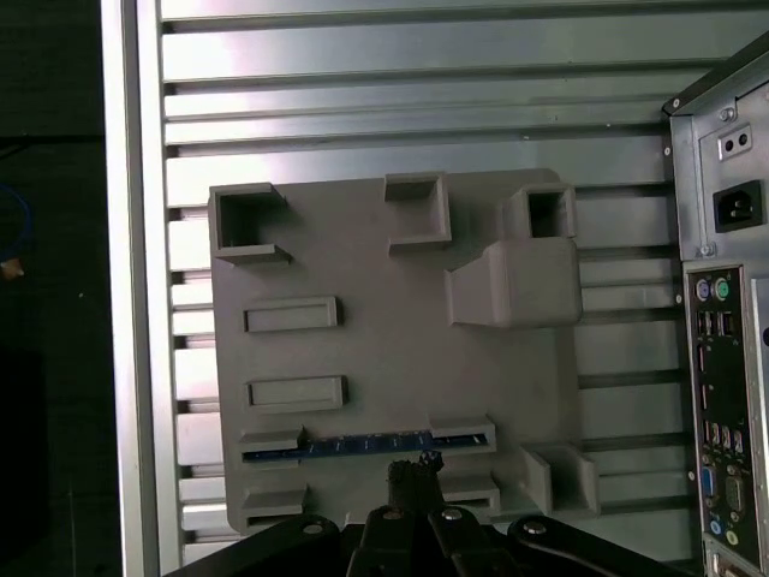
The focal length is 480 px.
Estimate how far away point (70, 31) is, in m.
1.123
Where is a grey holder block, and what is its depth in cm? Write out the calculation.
Pixel: (522, 285)
Opposite edges: (510, 241), (516, 327)
Apparent span = sqrt((516 - 510)^2 + (327 - 241)^2) = 86 px
Real span: about 2.8 cm
Distance = focal length * real span / apparent span = 480 * 2.8 / 86 = 15.6 cm
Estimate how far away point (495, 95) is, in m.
0.301
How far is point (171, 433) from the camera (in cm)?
28.9
